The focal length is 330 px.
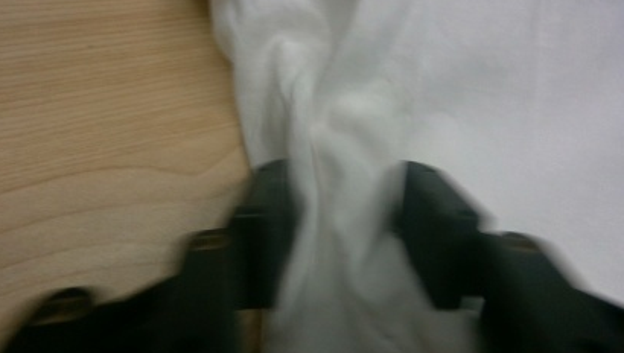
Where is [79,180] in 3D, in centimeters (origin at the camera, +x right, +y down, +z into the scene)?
(-7.8, 0.1, 11.1)

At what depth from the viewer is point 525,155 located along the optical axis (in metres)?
0.136

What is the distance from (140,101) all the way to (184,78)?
1.9 cm

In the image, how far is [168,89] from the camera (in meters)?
0.132

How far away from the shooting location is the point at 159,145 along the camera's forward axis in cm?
12.0

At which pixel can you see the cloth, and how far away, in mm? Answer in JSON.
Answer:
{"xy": [341, 216], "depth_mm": 100}

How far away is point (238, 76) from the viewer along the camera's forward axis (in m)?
0.121

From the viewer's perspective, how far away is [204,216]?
0.358 ft

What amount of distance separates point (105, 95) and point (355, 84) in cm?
9.7

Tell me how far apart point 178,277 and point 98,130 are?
88 mm

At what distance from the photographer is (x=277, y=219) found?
0.258ft

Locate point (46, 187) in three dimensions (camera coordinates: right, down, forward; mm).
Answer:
(-87, 4, 108)

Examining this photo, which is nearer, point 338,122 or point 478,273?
point 478,273

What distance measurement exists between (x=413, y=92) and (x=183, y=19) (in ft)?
0.354

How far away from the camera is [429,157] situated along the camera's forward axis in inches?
4.80

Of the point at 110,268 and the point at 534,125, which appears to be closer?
the point at 110,268

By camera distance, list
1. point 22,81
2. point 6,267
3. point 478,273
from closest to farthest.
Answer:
point 478,273 < point 6,267 < point 22,81

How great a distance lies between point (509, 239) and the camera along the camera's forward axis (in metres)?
0.070
